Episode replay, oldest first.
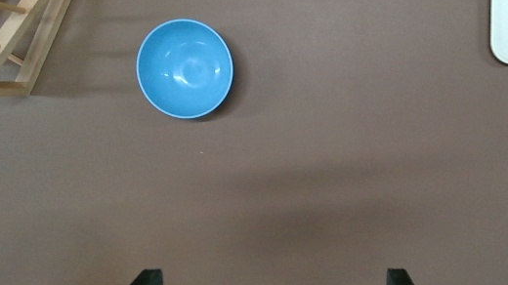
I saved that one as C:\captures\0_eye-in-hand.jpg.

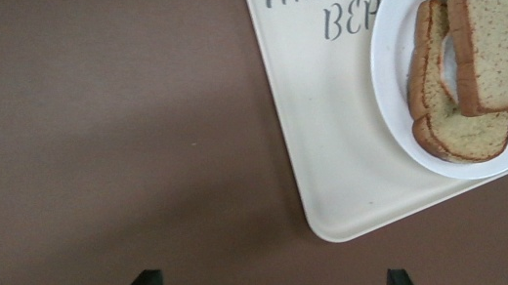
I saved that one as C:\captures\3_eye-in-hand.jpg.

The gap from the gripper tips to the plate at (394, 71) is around 24 centimetres.
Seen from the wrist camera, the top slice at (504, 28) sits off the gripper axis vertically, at 14 centimetres up.
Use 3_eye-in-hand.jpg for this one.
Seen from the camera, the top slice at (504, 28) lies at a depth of 32 centimetres.
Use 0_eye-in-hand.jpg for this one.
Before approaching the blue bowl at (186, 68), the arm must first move 16 centimetres left and 12 centimetres up.
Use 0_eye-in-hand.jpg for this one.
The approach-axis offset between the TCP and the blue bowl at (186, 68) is 40 centimetres.
